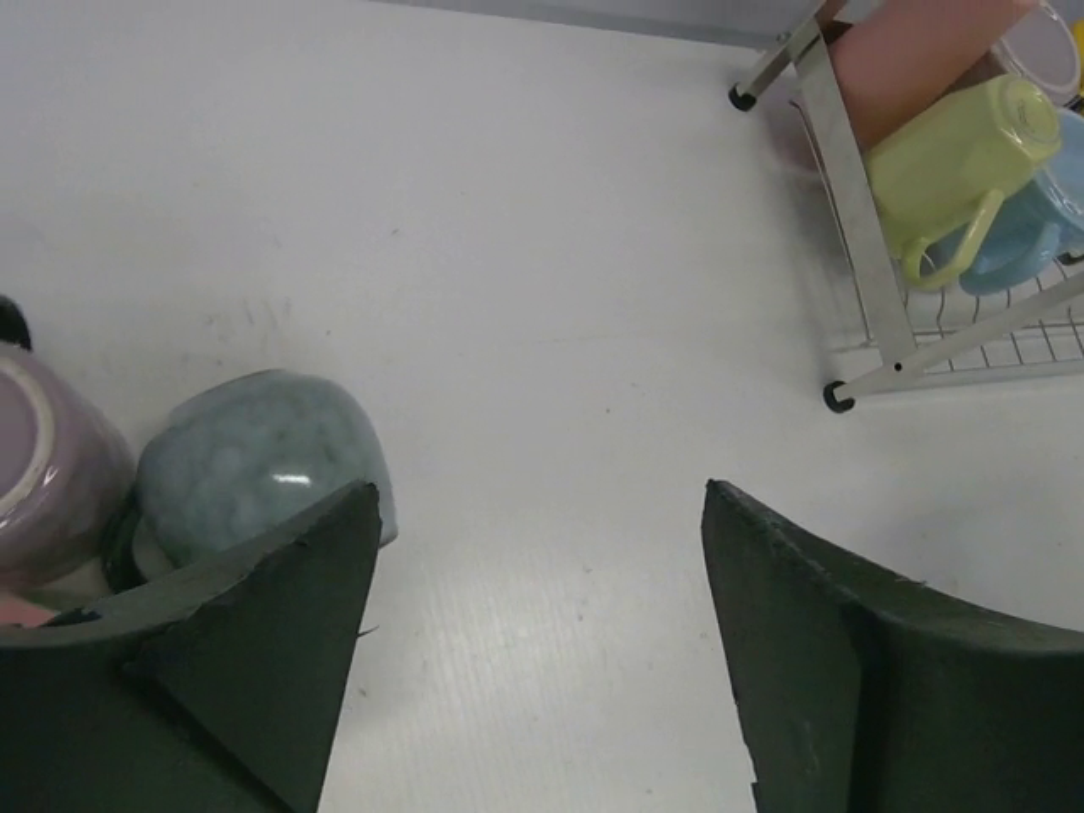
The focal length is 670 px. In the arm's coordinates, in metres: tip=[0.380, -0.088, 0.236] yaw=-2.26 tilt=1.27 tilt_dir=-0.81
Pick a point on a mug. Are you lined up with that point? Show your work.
Mug: at (945, 170)
Going straight down, the gripper lands at: (398, 589)
Gap right in the picture ≈ 0.302 m
Gap up in the picture ≈ 0.258 m
Picture right, in the arm's axes = (cos(yaw), sin(yaw)) = (cos(-2.26), sin(-2.26)) = (-0.636, -0.772)
Picture up, in the arm's axes = (-sin(yaw), cos(yaw)) = (0.772, -0.636)
Move = gap right × picture right + gap up × picture up = 0.302 × (-0.636, -0.772) + 0.258 × (0.772, -0.636) = (0.007, -0.397) m
Goal = tip + move = (0.380, -0.088) + (0.007, -0.397) = (0.387, -0.485) m
Distance to move = √(0.007² + (-0.397)²) = 0.397 m
Lined up (within 0.02 m)? 0.397 ≥ 0.02, so no
